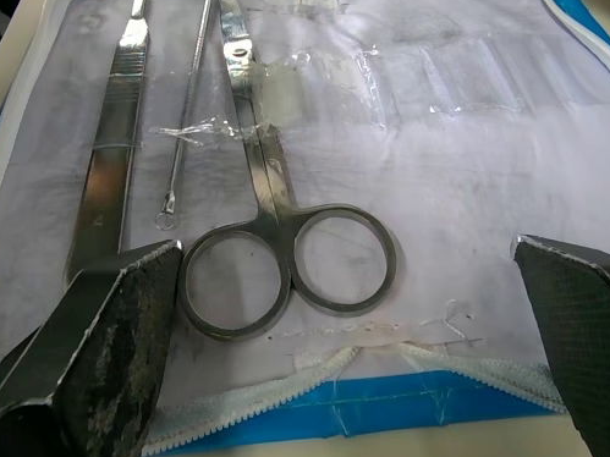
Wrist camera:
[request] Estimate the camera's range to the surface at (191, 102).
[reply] about 0.127 metres
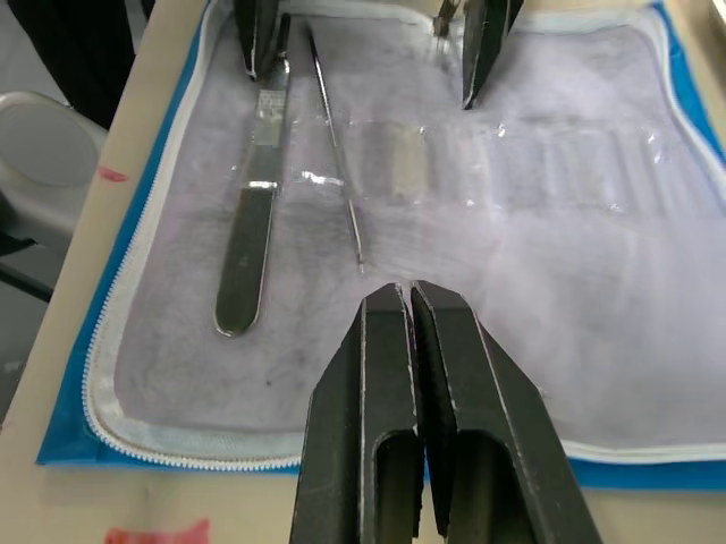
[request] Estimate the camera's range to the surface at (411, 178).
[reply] about 0.136 metres
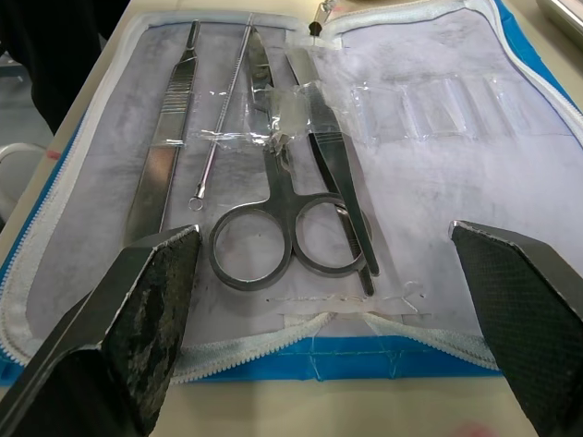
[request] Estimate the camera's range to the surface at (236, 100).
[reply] about 0.135 metres
